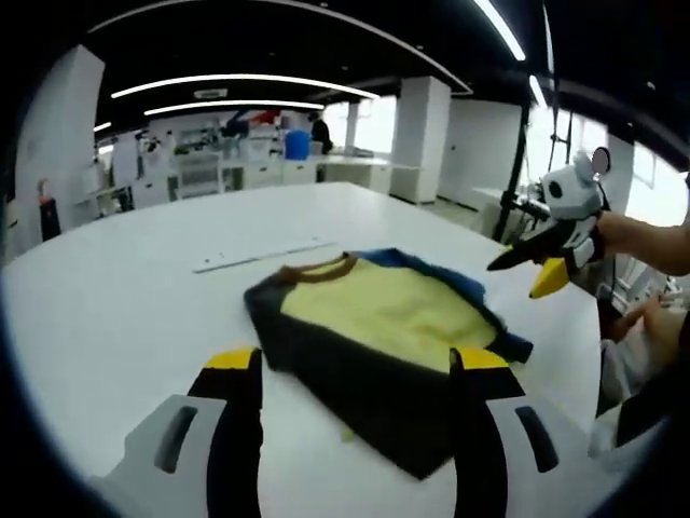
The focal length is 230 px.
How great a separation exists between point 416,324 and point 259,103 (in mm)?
6754

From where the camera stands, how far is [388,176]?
3140 millimetres

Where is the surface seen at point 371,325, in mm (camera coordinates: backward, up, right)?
(-266, -86, 21)

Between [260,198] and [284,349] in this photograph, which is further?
[260,198]

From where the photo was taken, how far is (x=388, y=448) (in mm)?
131

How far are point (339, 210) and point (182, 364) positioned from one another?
1.924 ft

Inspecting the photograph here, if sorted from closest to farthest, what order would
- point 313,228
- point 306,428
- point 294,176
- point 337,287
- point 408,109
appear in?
1. point 306,428
2. point 337,287
3. point 313,228
4. point 294,176
5. point 408,109

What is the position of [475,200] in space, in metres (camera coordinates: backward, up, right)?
(-4.234, 1.122, 2.552)

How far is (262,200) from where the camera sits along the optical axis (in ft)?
2.41

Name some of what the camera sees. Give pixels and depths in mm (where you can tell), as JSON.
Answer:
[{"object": "white worktop", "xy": [119, 313]}, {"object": "thin white strip", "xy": [259, 255], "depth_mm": 394}, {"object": "folded garment", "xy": [377, 345]}]

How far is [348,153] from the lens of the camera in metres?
4.33

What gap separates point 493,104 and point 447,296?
5.20 metres

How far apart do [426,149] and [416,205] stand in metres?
1.09

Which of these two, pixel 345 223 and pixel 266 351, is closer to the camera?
pixel 266 351

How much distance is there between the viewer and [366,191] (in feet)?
3.26

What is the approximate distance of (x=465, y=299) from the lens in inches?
10.92

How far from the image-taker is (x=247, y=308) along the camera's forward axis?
0.27m

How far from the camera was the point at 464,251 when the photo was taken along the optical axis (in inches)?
19.89
